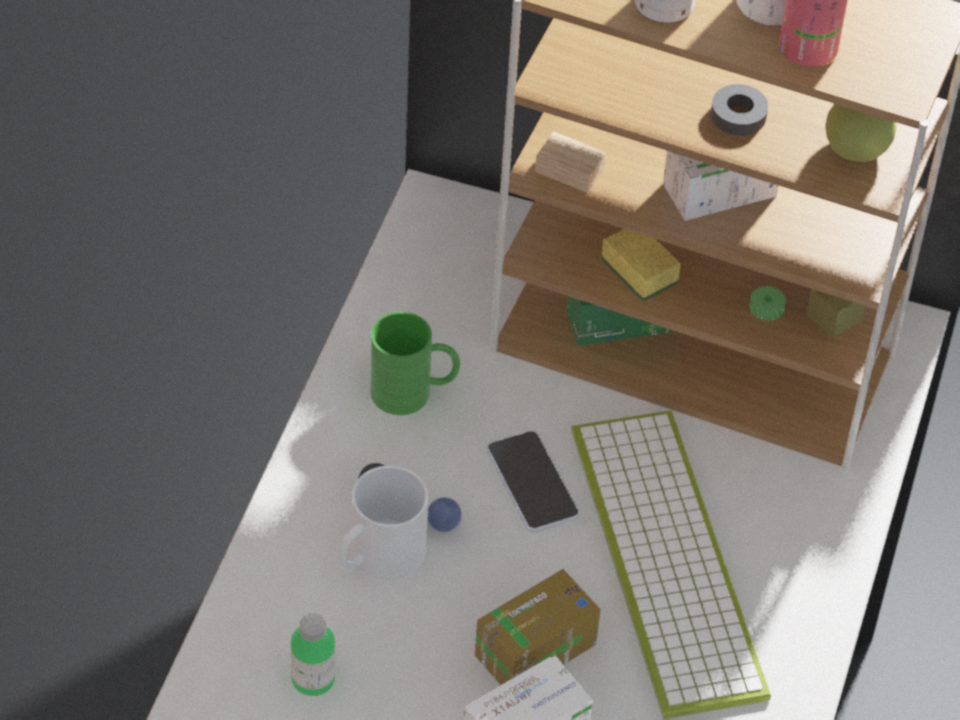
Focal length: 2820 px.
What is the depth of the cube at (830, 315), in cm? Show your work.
Actual size ≈ 6.0 cm
Edge pixels: (807, 308), (855, 323)
Size in the image = sqrt((855 - 807)^2 + (323 - 308)^2) = 50 px
Depth = focal length * actual size / size in the image = 2820 * 6.0 / 50 = 338.4 cm
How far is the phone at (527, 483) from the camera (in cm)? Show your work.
Actual size ≈ 6.8 cm
Edge pixels: (509, 493), (556, 469)
Size in the image = sqrt((556 - 509)^2 + (493 - 469)^2) = 53 px
Depth = focal length * actual size / size in the image = 2820 * 6.8 / 53 = 361.8 cm
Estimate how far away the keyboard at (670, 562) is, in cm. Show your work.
Actual size ≈ 13.2 cm
Edge pixels: (618, 579), (719, 547)
Size in the image = sqrt((719 - 618)^2 + (579 - 547)^2) = 106 px
Depth = focal length * actual size / size in the image = 2820 * 13.2 / 106 = 351.2 cm
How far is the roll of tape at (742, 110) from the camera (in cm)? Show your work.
Actual size ≈ 6.5 cm
Edge pixels: (711, 105), (767, 114)
Size in the image = sqrt((767 - 711)^2 + (114 - 105)^2) = 57 px
Depth = focal length * actual size / size in the image = 2820 * 6.5 / 57 = 321.6 cm
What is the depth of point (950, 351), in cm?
466.7
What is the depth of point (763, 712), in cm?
326.9
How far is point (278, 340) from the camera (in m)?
4.623
